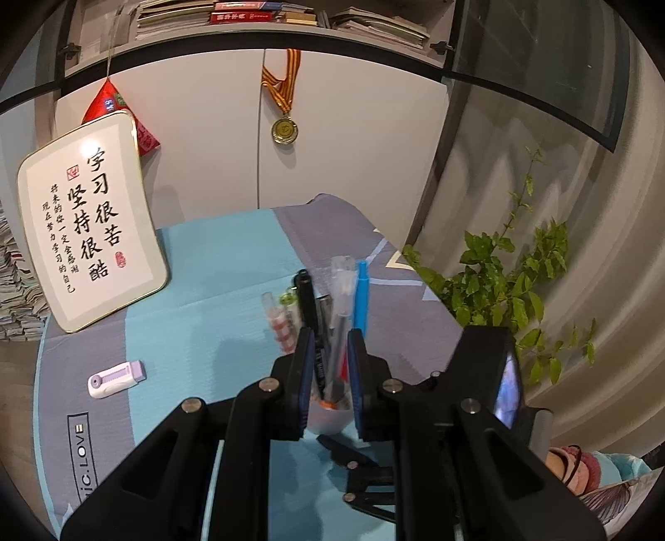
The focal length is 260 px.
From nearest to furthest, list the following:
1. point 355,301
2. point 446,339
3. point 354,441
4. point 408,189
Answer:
point 355,301 → point 354,441 → point 446,339 → point 408,189

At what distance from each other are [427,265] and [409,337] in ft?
2.51

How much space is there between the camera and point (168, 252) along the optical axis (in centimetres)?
32.6

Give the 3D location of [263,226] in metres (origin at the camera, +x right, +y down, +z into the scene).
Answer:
(-0.115, -0.074, 0.402)

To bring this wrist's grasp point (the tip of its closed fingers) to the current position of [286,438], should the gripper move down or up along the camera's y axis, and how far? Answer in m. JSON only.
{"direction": "down", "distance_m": 0.017}

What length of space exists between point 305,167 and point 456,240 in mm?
571

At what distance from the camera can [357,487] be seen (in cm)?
12.6

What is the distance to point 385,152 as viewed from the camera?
2.117 feet

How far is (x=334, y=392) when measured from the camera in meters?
0.16

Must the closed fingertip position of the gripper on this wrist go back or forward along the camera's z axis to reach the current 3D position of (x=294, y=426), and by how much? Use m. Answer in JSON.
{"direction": "back", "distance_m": 0.065}

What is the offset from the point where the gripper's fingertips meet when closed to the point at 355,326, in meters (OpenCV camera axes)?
(0.014, 0.002, 0.035)

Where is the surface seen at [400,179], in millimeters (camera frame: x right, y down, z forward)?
(203, -283, 730)

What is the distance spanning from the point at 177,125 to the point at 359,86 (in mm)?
421

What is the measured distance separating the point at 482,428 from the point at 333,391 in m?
0.12

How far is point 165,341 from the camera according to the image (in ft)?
0.74

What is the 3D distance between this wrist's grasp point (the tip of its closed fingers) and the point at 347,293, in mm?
33

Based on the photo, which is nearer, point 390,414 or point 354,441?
point 390,414

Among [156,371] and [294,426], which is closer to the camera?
[294,426]

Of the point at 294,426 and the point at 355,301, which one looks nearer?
the point at 294,426

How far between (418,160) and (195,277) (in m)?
0.69

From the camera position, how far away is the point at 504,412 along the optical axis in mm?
85

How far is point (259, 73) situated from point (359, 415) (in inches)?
22.91

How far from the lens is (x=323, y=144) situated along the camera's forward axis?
56.9 centimetres

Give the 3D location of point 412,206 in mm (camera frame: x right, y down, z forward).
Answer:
(271, -226, 832)

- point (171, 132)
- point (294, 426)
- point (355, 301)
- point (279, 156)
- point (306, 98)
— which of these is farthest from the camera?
point (279, 156)

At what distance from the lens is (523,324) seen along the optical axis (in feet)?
1.56

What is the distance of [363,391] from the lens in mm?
77
